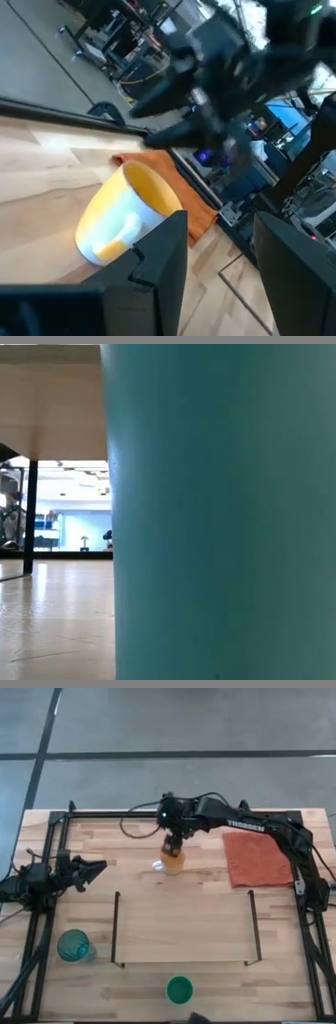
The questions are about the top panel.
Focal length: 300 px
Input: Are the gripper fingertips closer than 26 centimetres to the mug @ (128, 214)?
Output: yes
